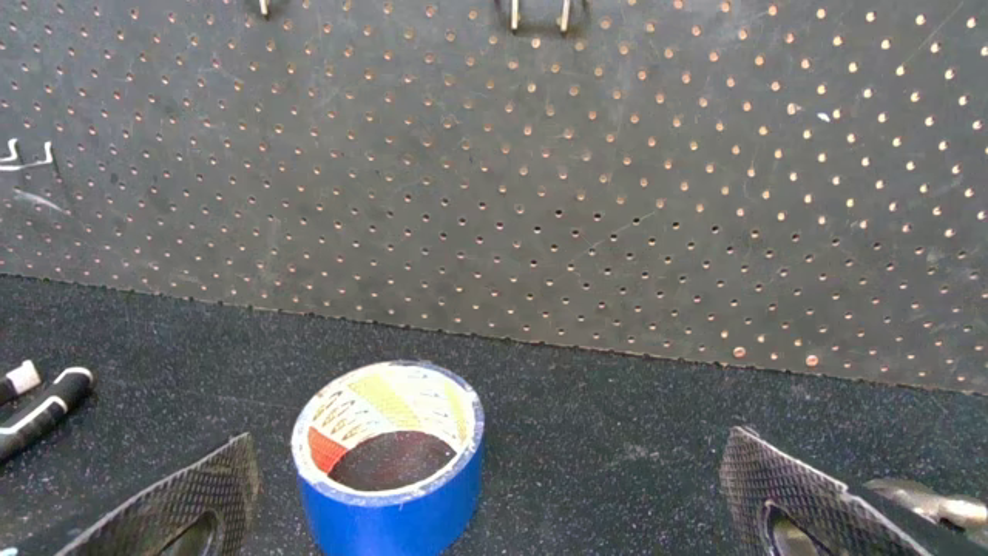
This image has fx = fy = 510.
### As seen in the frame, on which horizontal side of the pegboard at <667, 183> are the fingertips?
left

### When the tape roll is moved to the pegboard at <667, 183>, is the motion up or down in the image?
up

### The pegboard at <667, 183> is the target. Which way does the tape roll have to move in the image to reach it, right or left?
right

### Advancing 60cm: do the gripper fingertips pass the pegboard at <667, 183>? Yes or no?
yes

